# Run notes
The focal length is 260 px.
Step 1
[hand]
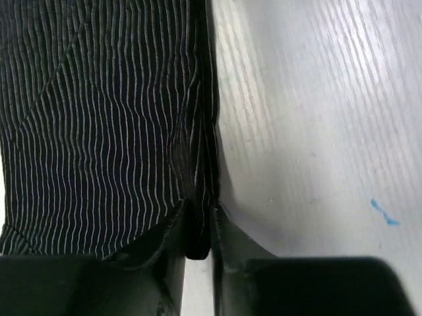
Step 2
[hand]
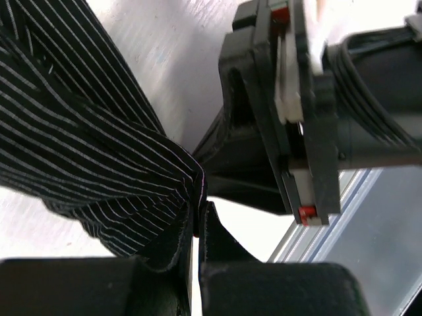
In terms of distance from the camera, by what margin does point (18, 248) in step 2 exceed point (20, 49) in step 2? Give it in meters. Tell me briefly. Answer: Something like 0.039 m.
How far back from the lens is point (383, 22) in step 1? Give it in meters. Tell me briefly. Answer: 0.112 m.
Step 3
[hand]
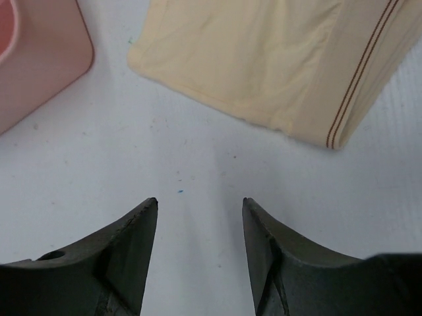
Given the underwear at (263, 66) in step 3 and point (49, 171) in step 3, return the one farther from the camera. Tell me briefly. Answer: My answer is point (49, 171) in step 3.
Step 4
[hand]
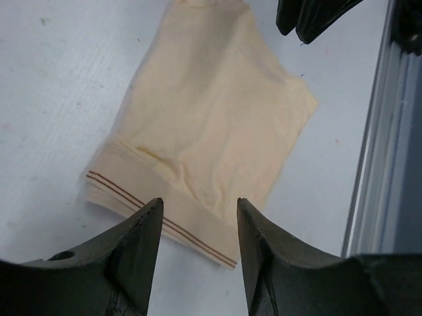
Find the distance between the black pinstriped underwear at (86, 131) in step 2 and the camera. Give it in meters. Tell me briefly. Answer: The camera is 0.131 m from the black pinstriped underwear at (86, 131) in step 2.
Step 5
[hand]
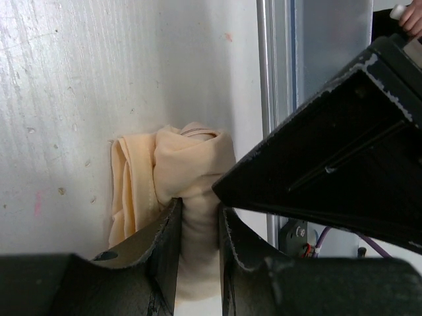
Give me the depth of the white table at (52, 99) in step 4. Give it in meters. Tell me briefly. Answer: 0.185 m.
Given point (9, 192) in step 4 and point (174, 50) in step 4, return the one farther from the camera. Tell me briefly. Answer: point (174, 50) in step 4
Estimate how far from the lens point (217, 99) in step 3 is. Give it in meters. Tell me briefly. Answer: About 0.223 m.
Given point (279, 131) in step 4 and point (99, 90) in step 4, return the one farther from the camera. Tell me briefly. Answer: Point (279, 131) in step 4 is farther.
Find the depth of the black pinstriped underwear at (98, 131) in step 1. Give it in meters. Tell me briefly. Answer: Depth: 0.168 m.
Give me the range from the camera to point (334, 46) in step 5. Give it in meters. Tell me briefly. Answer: 0.405 m or so.
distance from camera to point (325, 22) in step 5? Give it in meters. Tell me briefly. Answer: That's 0.362 m.
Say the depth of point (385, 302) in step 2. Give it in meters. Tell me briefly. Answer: Approximately 0.541 m.
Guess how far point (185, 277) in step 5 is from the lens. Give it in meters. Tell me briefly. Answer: Looks like 0.142 m.
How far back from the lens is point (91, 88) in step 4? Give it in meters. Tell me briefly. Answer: Roughly 0.198 m.
